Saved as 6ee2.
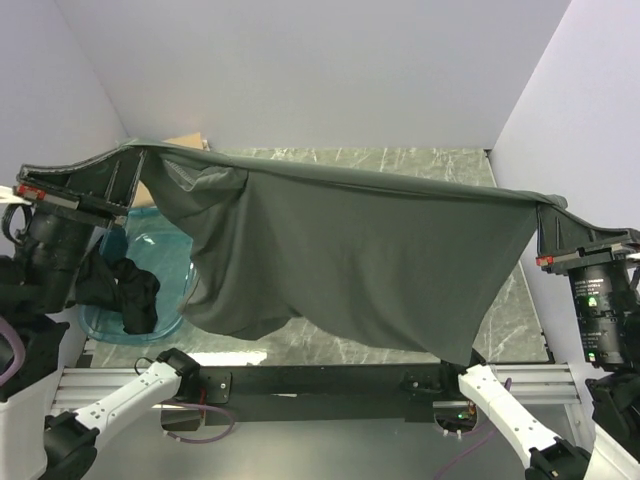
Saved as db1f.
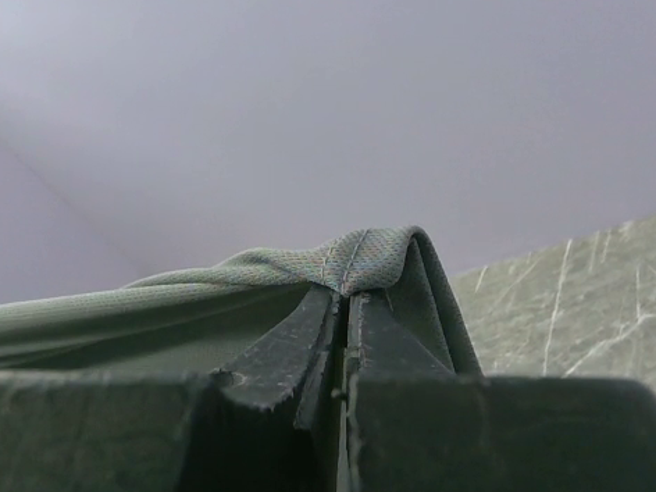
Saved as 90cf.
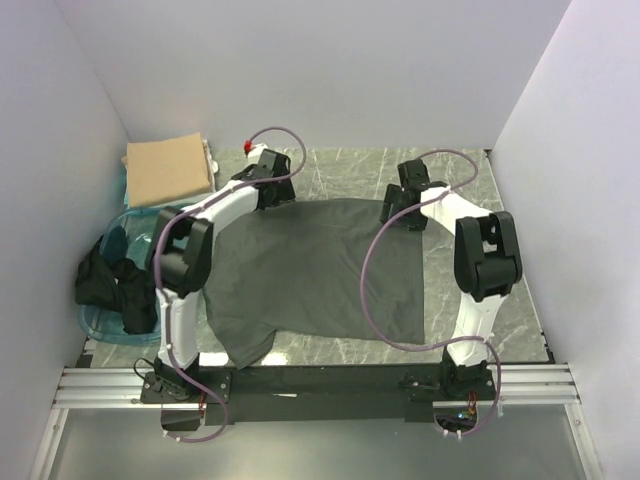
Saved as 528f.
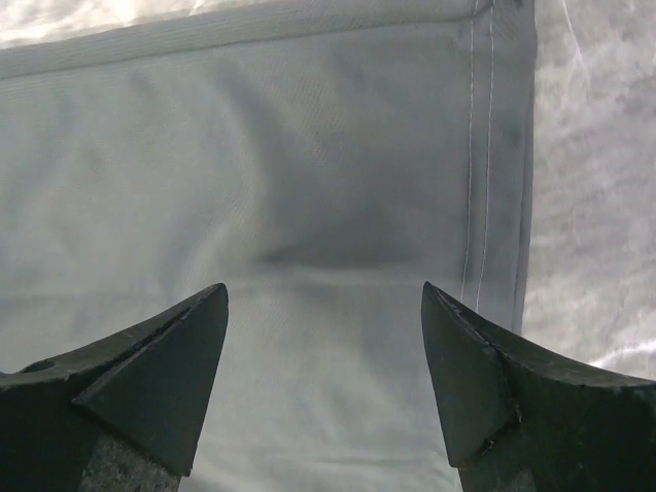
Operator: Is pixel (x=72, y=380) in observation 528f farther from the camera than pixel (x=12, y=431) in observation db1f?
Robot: yes
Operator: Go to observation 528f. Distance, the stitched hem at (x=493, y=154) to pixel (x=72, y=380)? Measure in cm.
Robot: 13.7
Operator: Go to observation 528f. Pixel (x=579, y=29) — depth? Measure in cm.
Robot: 12.4
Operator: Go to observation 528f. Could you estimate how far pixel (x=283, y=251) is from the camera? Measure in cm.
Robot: 16.9
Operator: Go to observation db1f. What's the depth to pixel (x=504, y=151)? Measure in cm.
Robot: 80.1
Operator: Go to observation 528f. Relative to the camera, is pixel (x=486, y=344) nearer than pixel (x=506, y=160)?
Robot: yes
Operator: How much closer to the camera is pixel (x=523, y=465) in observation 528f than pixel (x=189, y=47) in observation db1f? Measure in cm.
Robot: 74.6
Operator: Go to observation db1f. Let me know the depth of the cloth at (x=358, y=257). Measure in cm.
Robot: 13.6
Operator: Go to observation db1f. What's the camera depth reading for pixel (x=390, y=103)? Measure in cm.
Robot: 79.4
